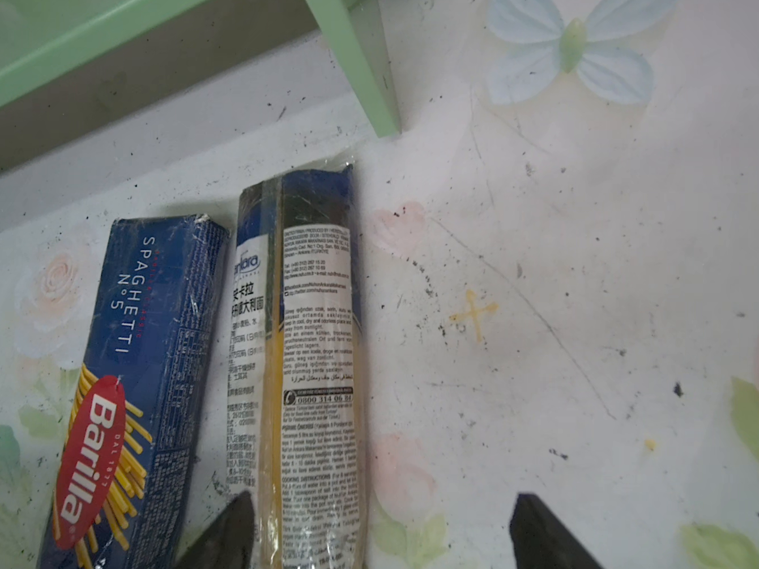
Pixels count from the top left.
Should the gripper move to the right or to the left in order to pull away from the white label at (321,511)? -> right
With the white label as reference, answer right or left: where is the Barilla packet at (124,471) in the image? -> left
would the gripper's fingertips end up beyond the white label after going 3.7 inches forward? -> yes
